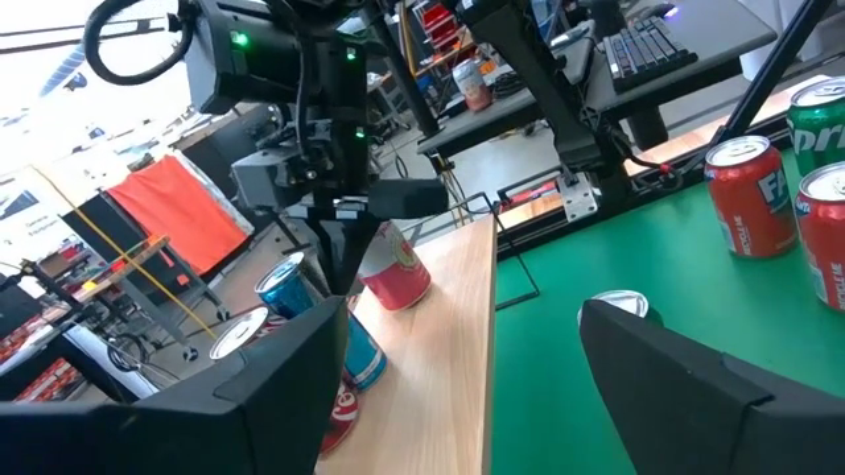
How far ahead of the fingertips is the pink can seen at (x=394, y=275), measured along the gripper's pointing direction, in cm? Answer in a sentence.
Along the gripper's pointing direction, the pink can seen at (x=394, y=275) lies ahead of the fingertips by 31.8 cm.

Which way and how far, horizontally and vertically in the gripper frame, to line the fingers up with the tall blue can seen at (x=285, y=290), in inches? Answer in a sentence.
Aligning the claw with the tall blue can seen at (x=285, y=290) in the gripper frame takes 5.1 in to the left and 4.2 in down.

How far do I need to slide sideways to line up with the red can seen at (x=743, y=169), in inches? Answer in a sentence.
The lateral move that lines the hand up with the red can seen at (x=743, y=169) is 11.8 in to the right.

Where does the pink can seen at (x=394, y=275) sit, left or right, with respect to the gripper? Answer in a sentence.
Relative to my fingers, the pink can seen at (x=394, y=275) is on my left.

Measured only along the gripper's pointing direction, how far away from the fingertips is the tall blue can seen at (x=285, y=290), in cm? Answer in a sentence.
Along where the gripper points, the separation between its tips and the tall blue can seen at (x=285, y=290) is 22.6 cm.

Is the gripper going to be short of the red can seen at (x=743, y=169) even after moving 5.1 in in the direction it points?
yes

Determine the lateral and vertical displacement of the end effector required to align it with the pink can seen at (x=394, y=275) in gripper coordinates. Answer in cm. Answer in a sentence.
The in-plane displacement from the gripper axis to the pink can seen at (x=394, y=275) amounts to 4.5 cm to the left and 13.3 cm down.

